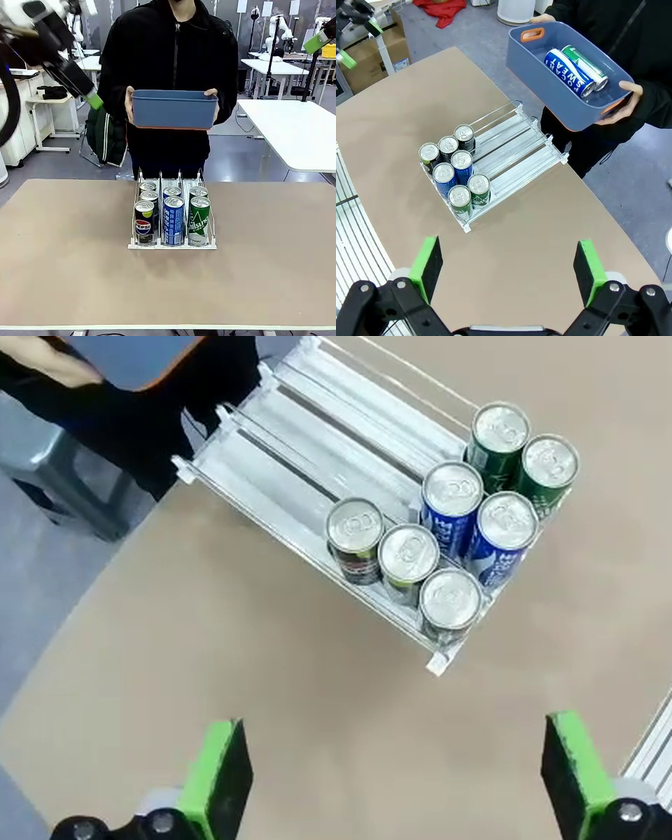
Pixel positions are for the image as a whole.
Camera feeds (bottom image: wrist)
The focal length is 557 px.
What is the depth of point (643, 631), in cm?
56.8
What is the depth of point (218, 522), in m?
0.61
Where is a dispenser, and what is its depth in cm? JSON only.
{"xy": [305, 432], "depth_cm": 63.2}
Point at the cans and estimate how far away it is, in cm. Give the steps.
Pixel: (455, 522)
Edges: (422, 500), (474, 515)
Span in the image = sqrt((474 - 422)^2 + (515 - 500)^2) = 54 px
True span: about 4.5 cm
Distance = focal length * true span / span in the image = 557 * 4.5 / 54 = 46.4 cm
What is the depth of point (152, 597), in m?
0.59
